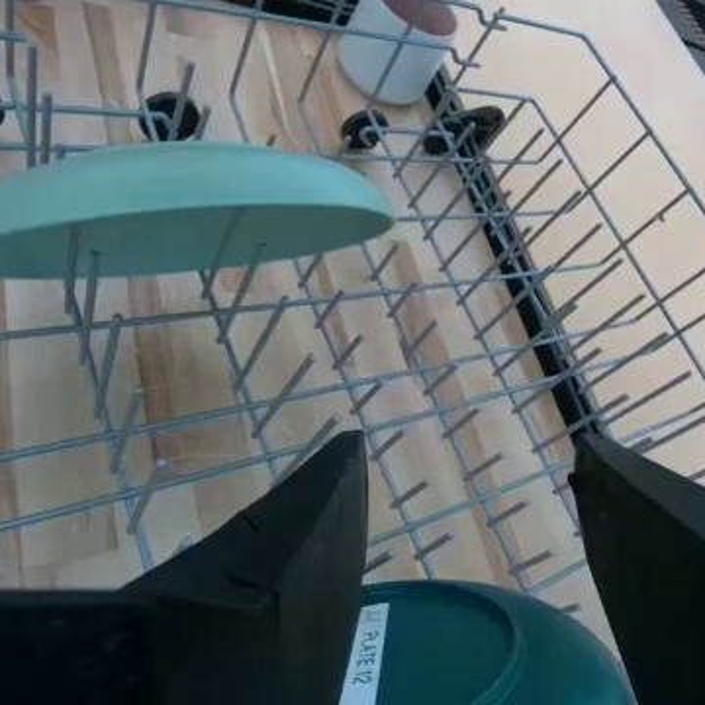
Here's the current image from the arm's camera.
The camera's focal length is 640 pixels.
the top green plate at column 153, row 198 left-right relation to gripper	left
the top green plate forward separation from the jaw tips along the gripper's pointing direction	11.6 cm
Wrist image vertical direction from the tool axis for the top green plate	up
